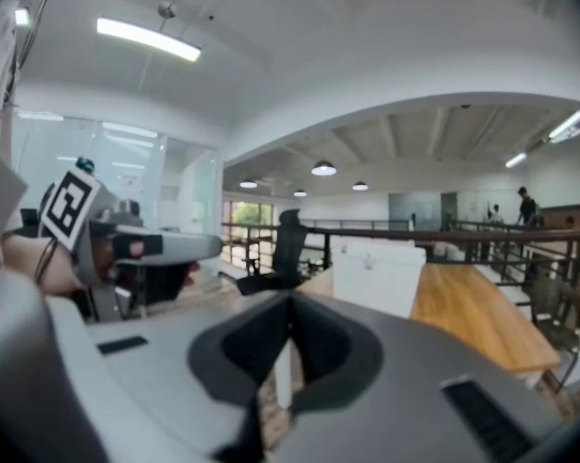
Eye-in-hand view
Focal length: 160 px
what is distance of the surface at (285, 281) to the camera
I need it in m. Reply in plain English.
The surface at (285, 281) has a depth from the camera of 1.38 m.
what is distance of the surface at (155, 281) to the camera
I need it in m. Reply in plain English.
The surface at (155, 281) has a depth from the camera of 0.15 m.
what is distance of the surface at (289, 216) to the camera
I need it in m. Reply in plain English.
The surface at (289, 216) has a depth from the camera of 1.70 m.
what is distance of the surface at (288, 86) to the camera
I need it in m. Reply in plain English.
The surface at (288, 86) has a depth from the camera of 1.75 m.
what is distance of the surface at (148, 126) to the camera
I need it in m. Reply in plain English.
The surface at (148, 126) has a depth from the camera of 1.64 m.
